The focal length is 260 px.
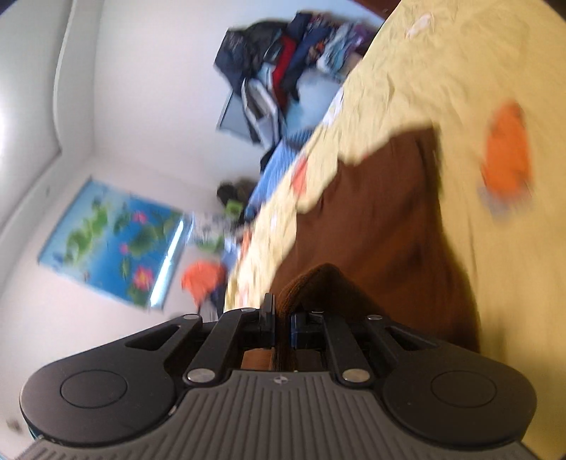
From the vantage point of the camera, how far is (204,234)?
8.781 ft

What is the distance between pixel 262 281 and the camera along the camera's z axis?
24.84 inches

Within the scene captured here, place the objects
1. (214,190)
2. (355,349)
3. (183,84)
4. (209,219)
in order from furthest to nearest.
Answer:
1. (214,190)
2. (209,219)
3. (183,84)
4. (355,349)

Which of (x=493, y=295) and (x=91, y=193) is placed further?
(x=91, y=193)

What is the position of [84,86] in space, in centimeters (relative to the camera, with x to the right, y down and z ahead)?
(-214.1, -163.9, 191.9)

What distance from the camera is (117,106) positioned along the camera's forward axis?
7.561ft

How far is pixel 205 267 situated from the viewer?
175.8cm

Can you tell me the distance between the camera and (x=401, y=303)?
19.6 cm

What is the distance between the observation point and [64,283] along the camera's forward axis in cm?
186.6

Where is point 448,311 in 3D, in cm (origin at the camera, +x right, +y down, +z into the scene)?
(11.5, 5.1, 14.9)

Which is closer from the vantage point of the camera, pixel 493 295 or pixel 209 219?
pixel 493 295

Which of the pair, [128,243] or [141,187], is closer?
[128,243]

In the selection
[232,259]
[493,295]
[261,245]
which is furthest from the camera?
[232,259]

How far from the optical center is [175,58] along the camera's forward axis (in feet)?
6.378

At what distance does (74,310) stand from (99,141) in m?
2.129

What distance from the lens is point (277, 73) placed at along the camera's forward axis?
159.3 centimetres

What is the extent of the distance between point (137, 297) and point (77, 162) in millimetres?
1939

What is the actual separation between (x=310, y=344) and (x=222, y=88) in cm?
262.3

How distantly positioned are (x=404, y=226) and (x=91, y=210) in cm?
310.8

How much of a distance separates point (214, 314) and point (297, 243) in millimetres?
825

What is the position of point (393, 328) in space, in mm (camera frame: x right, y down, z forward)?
(38, 31, 79)

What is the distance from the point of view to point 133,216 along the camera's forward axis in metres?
2.596

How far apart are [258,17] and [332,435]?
2.447m
